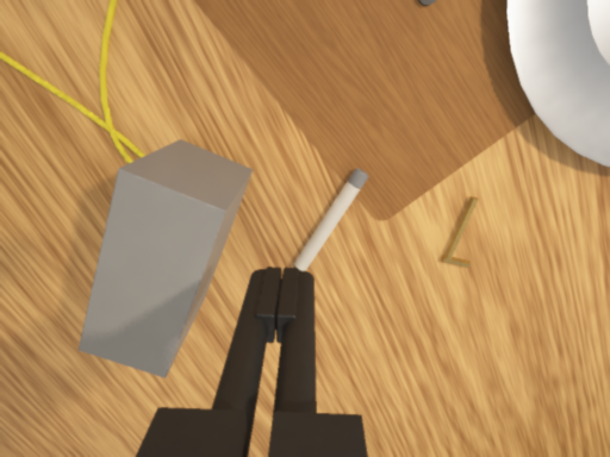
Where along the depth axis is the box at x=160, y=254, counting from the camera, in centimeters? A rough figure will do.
20 cm

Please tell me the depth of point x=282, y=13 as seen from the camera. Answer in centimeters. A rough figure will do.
24 cm

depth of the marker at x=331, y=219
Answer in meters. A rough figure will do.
0.28 m

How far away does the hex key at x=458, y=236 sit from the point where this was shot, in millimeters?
291 mm

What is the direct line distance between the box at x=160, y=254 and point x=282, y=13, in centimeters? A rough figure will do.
17 cm

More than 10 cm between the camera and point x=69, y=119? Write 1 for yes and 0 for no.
1

